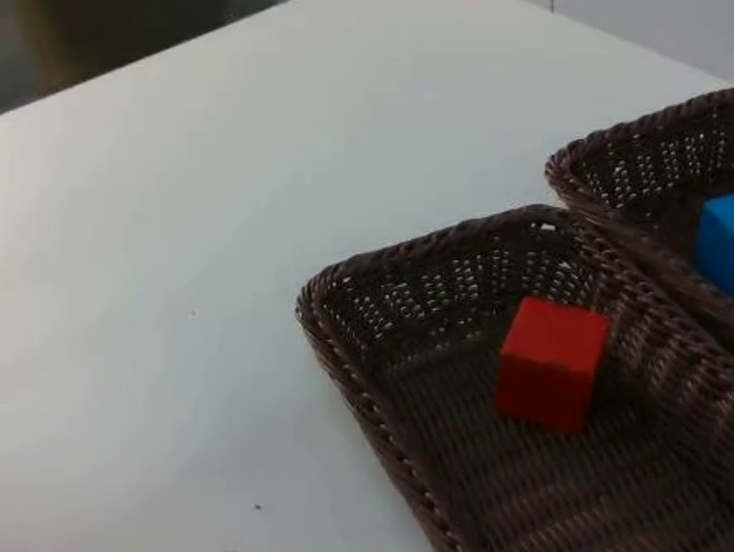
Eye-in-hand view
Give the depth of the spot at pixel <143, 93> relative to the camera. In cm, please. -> 93.1 centimeters
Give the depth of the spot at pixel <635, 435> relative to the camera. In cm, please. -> 56.8 centimeters
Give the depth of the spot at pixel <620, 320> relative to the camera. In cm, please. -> 59.8 centimeters
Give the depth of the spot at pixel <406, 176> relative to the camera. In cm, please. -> 80.3 centimeters
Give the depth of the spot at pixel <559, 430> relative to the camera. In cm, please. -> 57.0 centimeters
